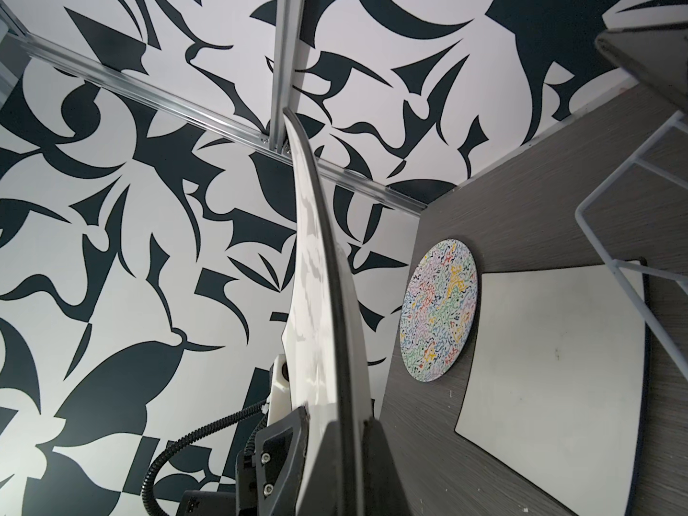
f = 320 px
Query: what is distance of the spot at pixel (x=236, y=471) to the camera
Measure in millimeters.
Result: 270 mm
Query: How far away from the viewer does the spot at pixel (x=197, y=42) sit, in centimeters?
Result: 55.3 cm
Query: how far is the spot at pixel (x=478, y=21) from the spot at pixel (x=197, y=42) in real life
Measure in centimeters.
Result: 45.3 cm
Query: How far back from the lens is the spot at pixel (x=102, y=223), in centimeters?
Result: 68.1 cm
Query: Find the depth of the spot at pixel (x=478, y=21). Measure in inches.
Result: 15.3 in
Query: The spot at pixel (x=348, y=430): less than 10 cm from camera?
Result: yep
